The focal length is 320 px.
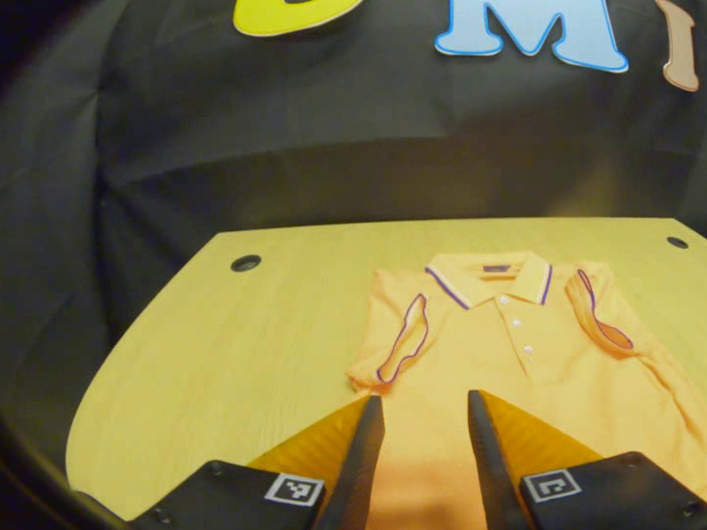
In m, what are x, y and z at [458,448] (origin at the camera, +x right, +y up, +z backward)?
(0.075, -0.170, -0.202)

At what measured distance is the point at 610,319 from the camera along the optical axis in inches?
9.94

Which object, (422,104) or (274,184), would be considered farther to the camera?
(274,184)

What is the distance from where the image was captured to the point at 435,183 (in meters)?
0.528

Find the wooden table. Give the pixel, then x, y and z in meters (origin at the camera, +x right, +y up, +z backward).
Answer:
(257, 342), at (-0.119, -0.103, -0.353)

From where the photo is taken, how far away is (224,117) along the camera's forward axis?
503mm

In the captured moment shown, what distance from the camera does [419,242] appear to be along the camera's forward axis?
51.3 cm

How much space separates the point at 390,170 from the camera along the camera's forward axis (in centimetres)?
52.6

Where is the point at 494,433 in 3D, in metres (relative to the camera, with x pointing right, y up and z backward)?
(0.049, -0.074, -0.093)

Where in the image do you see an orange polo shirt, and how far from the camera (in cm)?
(526, 362), 26.1 cm

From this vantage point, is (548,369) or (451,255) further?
(451,255)

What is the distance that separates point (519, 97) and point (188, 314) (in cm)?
65.6

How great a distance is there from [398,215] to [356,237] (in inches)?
3.86

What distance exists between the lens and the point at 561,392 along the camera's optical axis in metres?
0.218

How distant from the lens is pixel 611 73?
0.316m

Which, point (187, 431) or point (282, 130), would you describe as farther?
point (282, 130)

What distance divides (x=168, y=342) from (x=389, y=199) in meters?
0.457

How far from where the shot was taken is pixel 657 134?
0.357m

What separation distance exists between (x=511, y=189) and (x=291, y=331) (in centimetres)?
46.8
